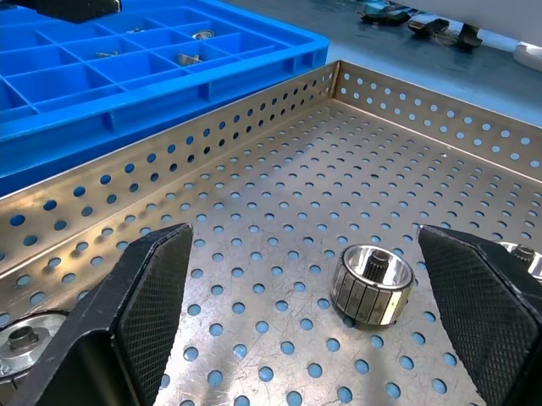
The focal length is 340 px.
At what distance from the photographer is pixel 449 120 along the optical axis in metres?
0.291

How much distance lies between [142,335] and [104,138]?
0.516 feet

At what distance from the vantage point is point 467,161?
0.282m

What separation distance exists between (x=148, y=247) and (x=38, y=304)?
0.378ft

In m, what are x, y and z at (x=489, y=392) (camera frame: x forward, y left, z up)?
(0.068, -0.046, -0.039)

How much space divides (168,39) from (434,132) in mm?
287

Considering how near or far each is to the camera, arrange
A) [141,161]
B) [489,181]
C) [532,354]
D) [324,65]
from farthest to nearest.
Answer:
1. [324,65]
2. [489,181]
3. [141,161]
4. [532,354]

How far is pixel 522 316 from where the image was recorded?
0.197ft

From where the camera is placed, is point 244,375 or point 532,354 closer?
point 532,354

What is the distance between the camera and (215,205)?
21.9 centimetres

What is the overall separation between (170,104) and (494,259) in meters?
0.199

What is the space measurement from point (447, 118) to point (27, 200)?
31.5 cm

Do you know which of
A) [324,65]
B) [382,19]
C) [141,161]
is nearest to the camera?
[141,161]

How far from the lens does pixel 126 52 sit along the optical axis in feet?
1.054

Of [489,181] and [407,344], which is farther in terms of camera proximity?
[489,181]

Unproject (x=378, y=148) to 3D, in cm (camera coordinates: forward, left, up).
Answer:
(28.7, -9.8, 4.9)

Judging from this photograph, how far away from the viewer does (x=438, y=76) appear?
41.6 centimetres

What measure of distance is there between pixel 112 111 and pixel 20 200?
65 mm

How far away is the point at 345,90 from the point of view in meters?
0.339

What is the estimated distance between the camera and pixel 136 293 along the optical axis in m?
0.065

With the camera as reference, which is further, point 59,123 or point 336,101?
point 336,101

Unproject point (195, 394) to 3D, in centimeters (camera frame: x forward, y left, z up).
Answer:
(13.4, 2.8, -7.7)

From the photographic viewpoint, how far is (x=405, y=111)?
31.2 cm
